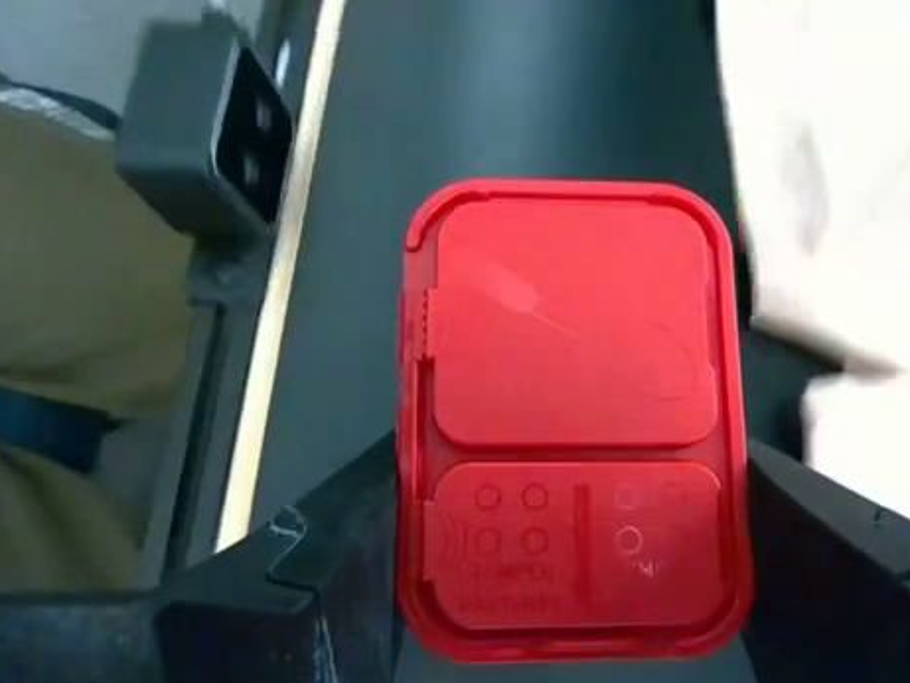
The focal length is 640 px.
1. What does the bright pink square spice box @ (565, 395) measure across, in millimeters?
46 millimeters.
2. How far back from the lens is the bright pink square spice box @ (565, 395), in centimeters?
8.5 centimeters.
